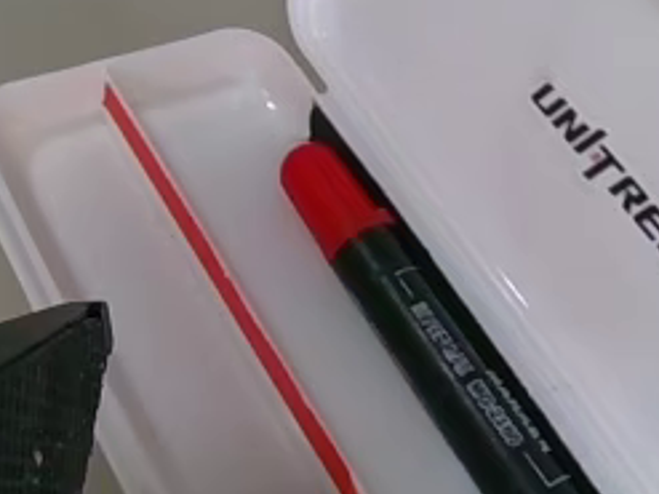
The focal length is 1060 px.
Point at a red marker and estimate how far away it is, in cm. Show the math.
Position in the image: (444, 375)
Opposite edges: (409, 381), (478, 330)
Apparent size = √((478 - 409)² + (381 - 330)²) = 86 px
Real size ≈ 2.2 cm
Depth = focal length · real size / apparent size = 1060 · 2.2 / 86 = 27.1 cm
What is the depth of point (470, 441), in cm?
24.4
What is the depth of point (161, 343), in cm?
25.4
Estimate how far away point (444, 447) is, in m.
0.252
